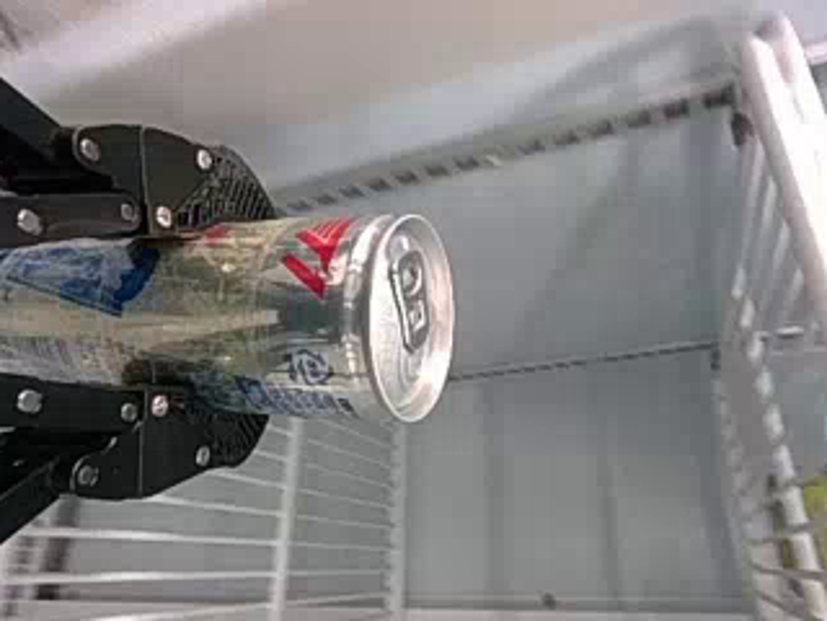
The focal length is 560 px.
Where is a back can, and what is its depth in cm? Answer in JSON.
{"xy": [282, 314], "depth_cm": 13.2}
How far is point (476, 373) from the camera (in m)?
0.502
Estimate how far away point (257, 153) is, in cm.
23.9
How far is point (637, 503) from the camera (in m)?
0.451
